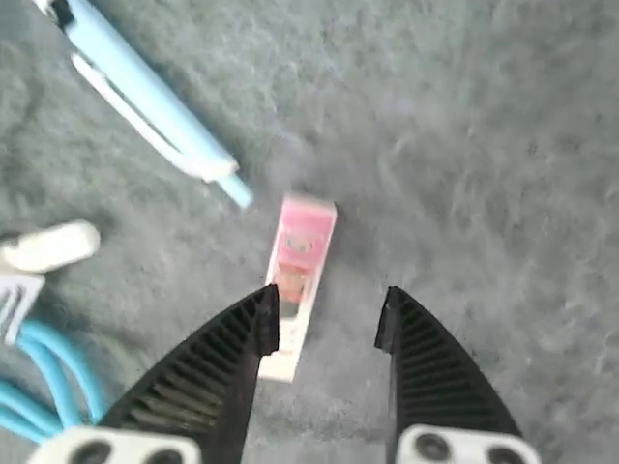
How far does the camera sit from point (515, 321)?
5.99 inches

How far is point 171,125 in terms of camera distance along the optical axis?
12.3cm

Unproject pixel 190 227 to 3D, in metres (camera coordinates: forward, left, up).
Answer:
(0.140, 0.041, 0.002)

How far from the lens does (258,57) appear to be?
126 millimetres

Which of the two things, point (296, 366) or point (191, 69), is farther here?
point (296, 366)

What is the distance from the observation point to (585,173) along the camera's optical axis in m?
0.14

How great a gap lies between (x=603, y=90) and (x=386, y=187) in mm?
70

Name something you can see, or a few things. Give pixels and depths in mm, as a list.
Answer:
- small pink eraser (298, 262): 134 mm

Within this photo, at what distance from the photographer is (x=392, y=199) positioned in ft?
0.46

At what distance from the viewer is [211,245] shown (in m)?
0.14

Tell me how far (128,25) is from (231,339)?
9.2cm

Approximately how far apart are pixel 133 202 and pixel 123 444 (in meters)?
0.08

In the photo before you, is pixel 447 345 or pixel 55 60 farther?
pixel 55 60

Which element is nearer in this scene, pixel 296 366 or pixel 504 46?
pixel 504 46

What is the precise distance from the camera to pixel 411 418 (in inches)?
3.27

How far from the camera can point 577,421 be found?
0.17 m

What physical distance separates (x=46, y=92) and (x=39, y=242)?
0.145ft

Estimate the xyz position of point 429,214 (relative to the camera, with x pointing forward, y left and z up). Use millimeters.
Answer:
(141, -36, 6)
